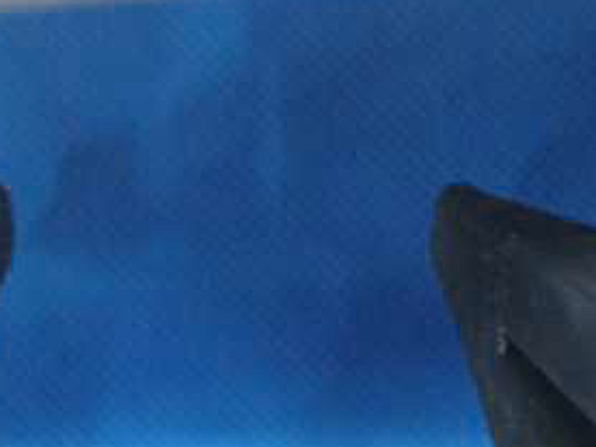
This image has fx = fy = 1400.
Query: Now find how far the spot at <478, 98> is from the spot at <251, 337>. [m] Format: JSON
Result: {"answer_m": 0.042}
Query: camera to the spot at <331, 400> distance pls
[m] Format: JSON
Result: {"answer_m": 0.182}
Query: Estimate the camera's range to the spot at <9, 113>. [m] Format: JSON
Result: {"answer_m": 0.173}
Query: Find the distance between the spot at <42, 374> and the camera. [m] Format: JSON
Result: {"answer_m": 0.178}
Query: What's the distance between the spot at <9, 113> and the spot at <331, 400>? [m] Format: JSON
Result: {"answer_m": 0.055}
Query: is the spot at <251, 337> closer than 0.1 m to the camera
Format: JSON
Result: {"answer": false}
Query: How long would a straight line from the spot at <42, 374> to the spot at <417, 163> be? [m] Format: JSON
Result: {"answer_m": 0.055}
